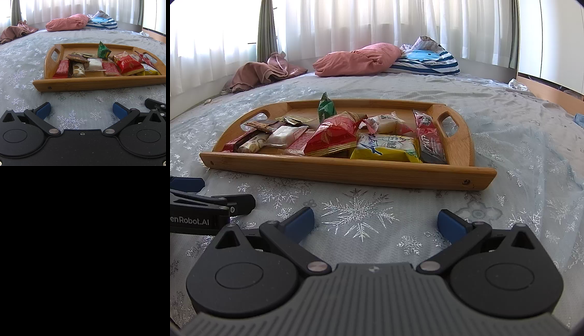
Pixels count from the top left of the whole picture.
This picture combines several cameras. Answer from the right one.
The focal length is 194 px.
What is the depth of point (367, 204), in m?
0.159
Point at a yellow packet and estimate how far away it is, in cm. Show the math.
Pixel: (387, 150)
Opposite edges: (356, 146), (418, 150)
Apparent size = sqrt((418 - 356)^2 + (150 - 146)^2) = 62 px
Real size ≈ 6.2 cm
Distance = focal length * real size / apparent size = 194 * 6.2 / 62 = 19.4 cm
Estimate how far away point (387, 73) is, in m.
1.096
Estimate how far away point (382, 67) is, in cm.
99.8
